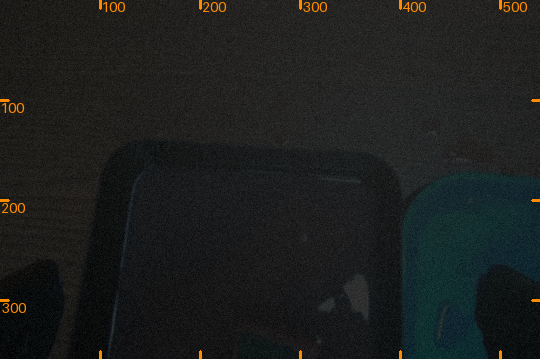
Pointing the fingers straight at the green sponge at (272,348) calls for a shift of 0.00 metres to the right and 0.14 metres down.
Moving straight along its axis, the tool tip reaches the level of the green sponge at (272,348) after 0.09 metres.
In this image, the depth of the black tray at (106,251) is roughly 0.27 metres.
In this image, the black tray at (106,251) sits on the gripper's left.
